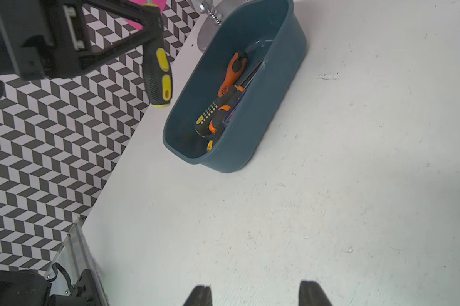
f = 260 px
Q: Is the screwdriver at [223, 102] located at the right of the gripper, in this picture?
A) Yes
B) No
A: B)
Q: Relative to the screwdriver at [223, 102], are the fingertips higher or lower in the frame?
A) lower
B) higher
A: A)
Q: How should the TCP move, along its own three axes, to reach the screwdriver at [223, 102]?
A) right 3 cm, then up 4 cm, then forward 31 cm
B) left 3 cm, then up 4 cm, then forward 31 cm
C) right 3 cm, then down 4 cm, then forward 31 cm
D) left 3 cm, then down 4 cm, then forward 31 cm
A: D)
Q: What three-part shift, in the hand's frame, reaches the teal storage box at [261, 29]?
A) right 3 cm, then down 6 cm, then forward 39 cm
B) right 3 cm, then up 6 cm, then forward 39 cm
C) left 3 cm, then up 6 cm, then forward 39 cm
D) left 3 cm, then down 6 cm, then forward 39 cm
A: B)
